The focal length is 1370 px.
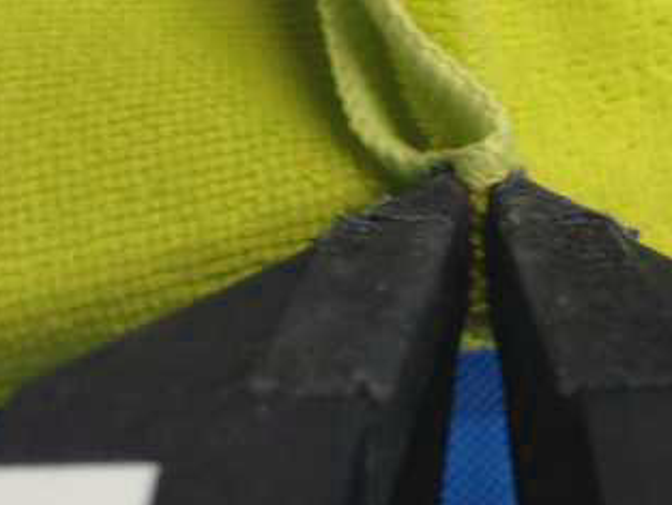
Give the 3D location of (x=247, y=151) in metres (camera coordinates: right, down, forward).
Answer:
(-0.011, -0.013, 0.174)

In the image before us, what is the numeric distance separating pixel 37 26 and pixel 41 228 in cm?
2.8

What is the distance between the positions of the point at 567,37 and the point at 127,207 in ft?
0.200

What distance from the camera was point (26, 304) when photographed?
17.4cm

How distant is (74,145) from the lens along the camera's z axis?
177 mm

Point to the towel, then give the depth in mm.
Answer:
[37, 18], 184 mm

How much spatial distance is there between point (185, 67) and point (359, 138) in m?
0.025

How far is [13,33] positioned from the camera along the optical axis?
18.3cm

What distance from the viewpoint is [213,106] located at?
17.6cm

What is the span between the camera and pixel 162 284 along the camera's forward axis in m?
0.173

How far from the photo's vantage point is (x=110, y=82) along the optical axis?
7.06 inches

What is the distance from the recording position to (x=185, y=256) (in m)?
0.172

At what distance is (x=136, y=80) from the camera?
17.9 cm

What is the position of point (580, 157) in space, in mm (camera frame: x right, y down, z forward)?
(32, -12, 175)

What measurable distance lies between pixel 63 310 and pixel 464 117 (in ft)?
0.182
